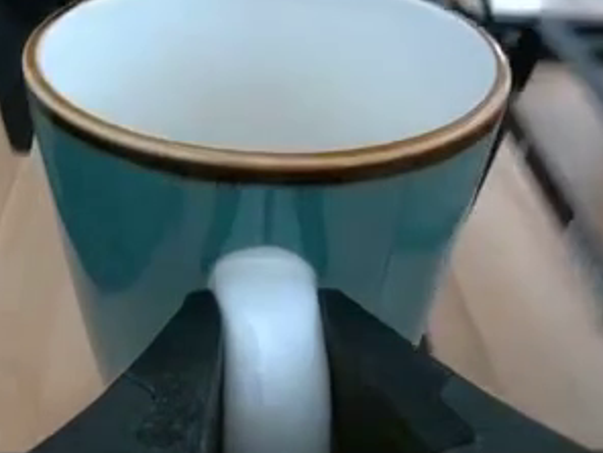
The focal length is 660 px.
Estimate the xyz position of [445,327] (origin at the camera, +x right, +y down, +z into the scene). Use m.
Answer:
(0.078, 0.055, 0.382)

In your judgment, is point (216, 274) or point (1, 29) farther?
point (1, 29)

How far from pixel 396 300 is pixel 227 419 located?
2.16 inches

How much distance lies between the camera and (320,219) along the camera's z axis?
107 mm

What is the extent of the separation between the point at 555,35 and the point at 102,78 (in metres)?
0.626

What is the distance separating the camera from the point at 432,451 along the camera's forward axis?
6.4 centimetres

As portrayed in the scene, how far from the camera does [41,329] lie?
1.081 ft

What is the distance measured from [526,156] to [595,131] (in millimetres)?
88

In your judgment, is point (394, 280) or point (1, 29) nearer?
point (394, 280)

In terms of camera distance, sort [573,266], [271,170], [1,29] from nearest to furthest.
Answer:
[271,170], [1,29], [573,266]

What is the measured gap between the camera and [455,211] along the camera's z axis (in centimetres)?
13.0

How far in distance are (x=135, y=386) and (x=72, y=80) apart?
0.077 metres

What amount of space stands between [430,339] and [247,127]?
0.253 metres

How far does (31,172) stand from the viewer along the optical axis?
0.420 m

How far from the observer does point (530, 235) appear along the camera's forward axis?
1.504 ft

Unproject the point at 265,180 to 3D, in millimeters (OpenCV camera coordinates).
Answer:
(-6, -7, 101)

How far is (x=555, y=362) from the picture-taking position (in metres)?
0.378

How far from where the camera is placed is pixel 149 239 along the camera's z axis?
11.0cm

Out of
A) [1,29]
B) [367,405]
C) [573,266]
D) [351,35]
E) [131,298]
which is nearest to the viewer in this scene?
[367,405]

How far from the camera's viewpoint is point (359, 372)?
0.082 metres

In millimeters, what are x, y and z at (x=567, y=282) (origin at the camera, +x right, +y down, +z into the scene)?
(160, 34, 429)

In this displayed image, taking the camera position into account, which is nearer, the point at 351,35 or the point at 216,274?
the point at 216,274

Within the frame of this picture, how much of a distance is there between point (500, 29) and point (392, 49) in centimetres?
56.5
